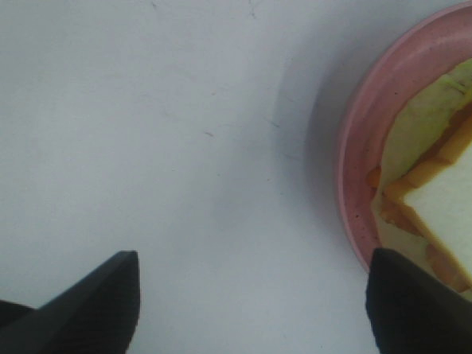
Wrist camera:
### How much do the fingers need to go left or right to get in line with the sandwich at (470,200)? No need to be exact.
132 millimeters right

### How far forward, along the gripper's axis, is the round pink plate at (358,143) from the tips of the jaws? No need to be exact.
157 millimeters

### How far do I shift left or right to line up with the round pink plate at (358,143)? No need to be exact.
73 millimeters right

